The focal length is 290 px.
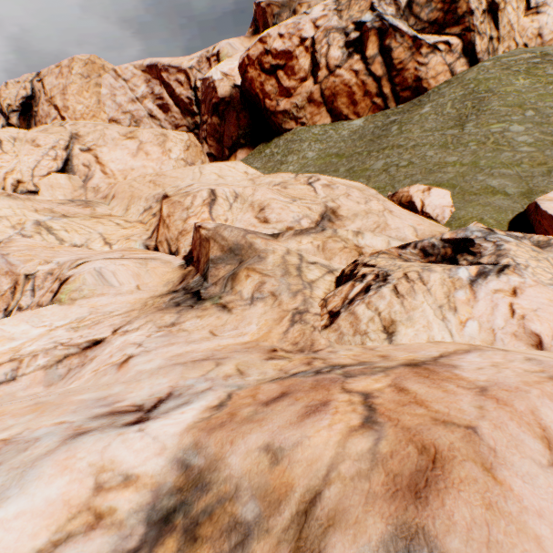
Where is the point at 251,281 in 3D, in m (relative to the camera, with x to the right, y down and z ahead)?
(-0.71, 0.12, 8.58)

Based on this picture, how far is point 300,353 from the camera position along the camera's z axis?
18.0 feet

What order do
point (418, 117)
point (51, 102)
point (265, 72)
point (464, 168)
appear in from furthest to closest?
1. point (51, 102)
2. point (265, 72)
3. point (418, 117)
4. point (464, 168)

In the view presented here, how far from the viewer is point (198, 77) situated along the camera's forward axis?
5048 cm

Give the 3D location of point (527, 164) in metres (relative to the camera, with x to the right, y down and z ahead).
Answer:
(13.46, -6.00, 15.21)

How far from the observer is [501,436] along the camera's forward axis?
74.2 inches

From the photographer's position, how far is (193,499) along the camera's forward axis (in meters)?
2.30

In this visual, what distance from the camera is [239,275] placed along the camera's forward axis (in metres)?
9.11

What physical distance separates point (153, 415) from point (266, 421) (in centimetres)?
149

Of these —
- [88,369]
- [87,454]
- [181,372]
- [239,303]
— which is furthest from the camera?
[239,303]

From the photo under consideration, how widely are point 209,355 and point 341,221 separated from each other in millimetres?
10157

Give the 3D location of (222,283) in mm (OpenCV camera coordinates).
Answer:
(-1717, 225, 9443)

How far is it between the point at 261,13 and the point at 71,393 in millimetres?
63923

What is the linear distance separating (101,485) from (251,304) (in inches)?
222

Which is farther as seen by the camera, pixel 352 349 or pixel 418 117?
pixel 418 117

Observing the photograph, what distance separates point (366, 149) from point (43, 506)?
28.2 m

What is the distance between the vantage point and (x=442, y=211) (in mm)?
14021

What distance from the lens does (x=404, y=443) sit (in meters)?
1.89

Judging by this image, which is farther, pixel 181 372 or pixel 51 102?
pixel 51 102

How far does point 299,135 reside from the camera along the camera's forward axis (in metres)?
33.5

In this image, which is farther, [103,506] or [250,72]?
[250,72]

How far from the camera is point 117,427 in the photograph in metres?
3.16

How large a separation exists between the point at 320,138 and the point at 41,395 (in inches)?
1307
